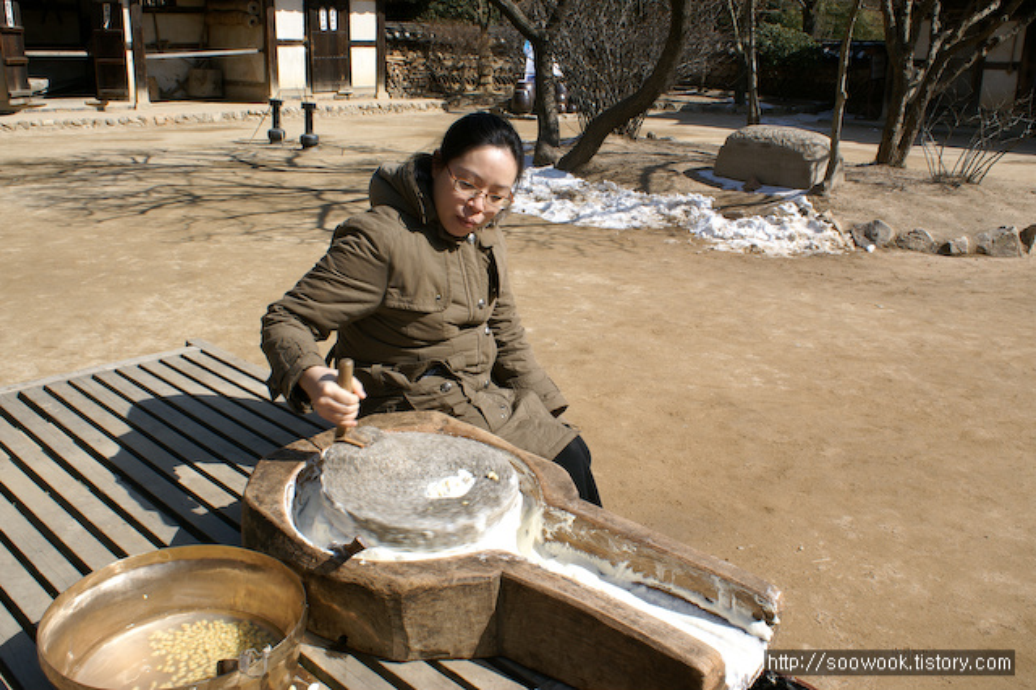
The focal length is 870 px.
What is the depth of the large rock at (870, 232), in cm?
748.0
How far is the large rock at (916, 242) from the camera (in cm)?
739.5
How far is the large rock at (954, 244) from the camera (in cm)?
732.8
